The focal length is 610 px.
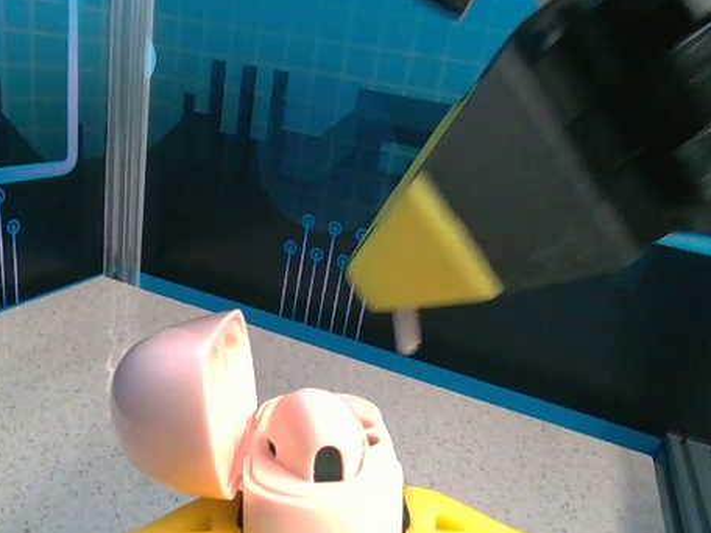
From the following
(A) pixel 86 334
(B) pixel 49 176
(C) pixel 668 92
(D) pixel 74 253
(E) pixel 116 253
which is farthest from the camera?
(E) pixel 116 253

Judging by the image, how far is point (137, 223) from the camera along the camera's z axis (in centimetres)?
84.1

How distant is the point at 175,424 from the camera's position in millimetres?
70

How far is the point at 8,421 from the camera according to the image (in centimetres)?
48.2

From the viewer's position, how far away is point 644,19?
0.142 m

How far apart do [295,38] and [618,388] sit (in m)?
0.538

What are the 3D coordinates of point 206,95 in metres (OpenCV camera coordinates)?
(-0.190, -0.215, 0.772)

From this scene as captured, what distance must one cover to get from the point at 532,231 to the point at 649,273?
0.558 metres

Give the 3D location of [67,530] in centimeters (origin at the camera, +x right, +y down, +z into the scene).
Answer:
(-19.5, 17.9, 38.5)

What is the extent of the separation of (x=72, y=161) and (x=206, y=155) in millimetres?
168

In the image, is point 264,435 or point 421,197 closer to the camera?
point 264,435

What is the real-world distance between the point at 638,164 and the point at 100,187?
0.782 meters

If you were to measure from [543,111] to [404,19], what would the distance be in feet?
1.877

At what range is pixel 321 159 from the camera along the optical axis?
0.740m

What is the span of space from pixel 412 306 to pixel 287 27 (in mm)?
629

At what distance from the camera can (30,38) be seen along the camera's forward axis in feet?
2.144

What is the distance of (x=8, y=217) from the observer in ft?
2.224

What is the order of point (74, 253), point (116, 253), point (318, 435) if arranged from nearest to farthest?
point (318, 435), point (74, 253), point (116, 253)

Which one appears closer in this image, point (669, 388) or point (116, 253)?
point (669, 388)

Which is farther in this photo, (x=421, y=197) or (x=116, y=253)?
(x=116, y=253)

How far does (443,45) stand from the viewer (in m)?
0.664

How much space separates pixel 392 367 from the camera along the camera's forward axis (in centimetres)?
73.3

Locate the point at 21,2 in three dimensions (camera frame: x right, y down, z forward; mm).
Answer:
(-355, -280, 634)
